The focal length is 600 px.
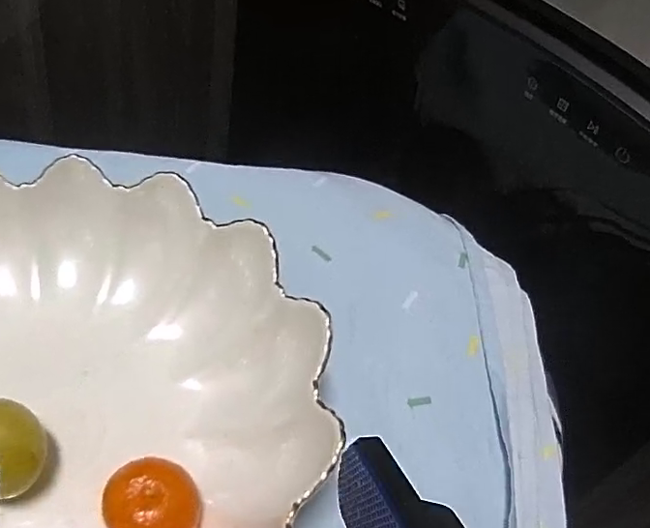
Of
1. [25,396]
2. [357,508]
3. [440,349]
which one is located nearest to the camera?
[357,508]

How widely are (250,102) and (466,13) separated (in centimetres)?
33.6

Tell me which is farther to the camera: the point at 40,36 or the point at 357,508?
the point at 40,36

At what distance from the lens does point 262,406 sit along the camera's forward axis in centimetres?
28.5

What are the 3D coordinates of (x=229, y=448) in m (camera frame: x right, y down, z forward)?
(-0.044, 0.090, 0.282)

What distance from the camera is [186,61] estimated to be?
0.682 meters

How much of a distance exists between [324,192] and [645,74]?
0.247m

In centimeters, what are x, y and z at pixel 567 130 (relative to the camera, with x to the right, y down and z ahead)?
(17.7, -9.3, 39.8)

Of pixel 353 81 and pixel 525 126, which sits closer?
pixel 525 126

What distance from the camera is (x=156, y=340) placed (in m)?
0.320

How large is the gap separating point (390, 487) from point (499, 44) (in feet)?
1.276

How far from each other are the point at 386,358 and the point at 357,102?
0.969 ft

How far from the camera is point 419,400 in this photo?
0.334 meters

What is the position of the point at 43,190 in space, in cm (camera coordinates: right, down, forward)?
(-16.2, -4.4, 32.0)

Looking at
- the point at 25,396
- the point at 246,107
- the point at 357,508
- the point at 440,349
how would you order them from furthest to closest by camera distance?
the point at 246,107, the point at 440,349, the point at 25,396, the point at 357,508

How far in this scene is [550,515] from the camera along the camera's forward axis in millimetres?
295

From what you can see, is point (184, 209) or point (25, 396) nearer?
point (25, 396)

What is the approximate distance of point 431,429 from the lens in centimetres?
32.3

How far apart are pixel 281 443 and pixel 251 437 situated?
0.071ft

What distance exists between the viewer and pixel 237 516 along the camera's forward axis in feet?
0.815

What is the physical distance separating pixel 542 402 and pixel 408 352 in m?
0.090

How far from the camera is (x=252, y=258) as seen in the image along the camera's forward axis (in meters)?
0.308

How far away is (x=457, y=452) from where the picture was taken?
316mm
